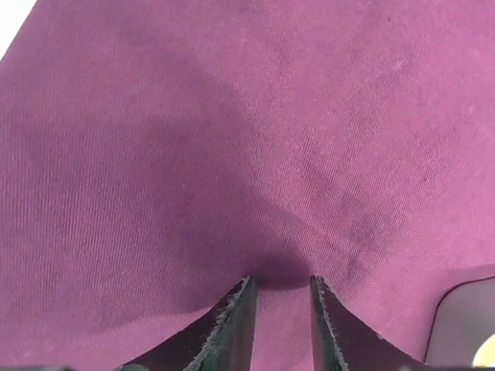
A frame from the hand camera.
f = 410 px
The cloth @ (404, 131) lies to the gripper's right.
The remaining forward travel before the fingers are even with the cloth @ (404, 131) is 3.1 cm.
